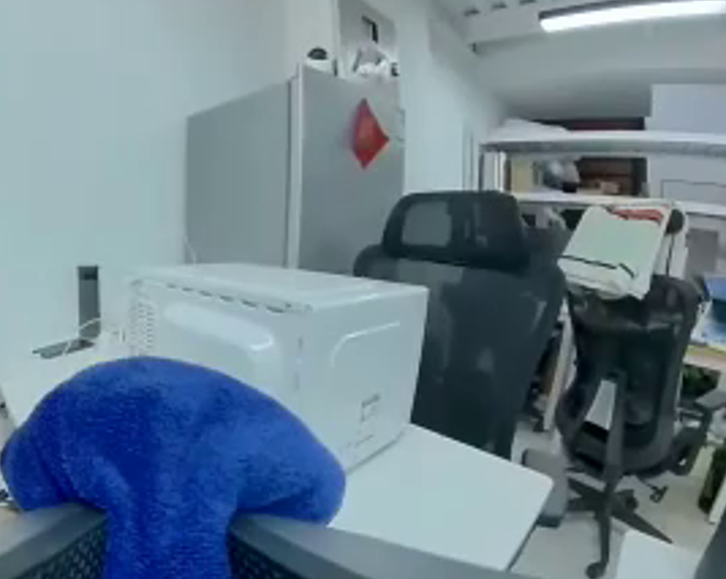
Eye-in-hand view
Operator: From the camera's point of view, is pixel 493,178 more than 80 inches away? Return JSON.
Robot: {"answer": true}
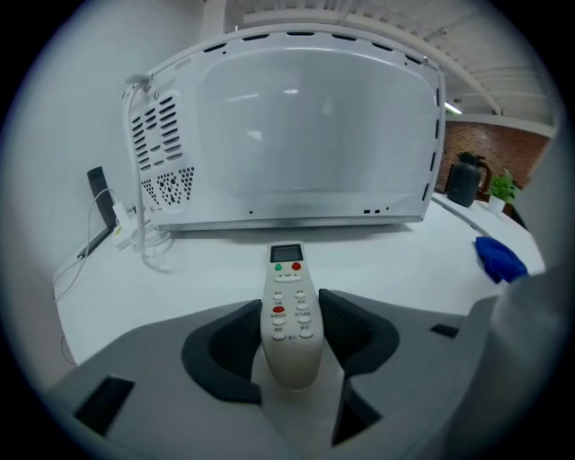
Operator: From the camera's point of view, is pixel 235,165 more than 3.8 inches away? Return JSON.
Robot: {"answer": true}
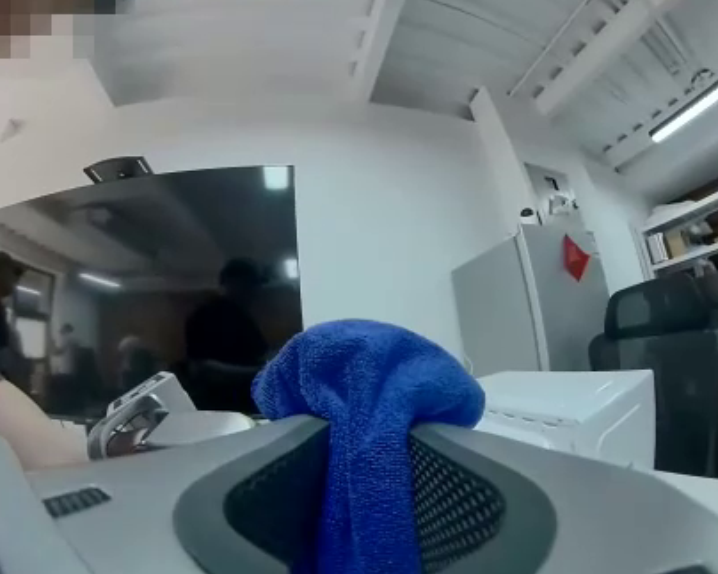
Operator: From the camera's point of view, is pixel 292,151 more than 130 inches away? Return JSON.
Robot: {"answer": false}
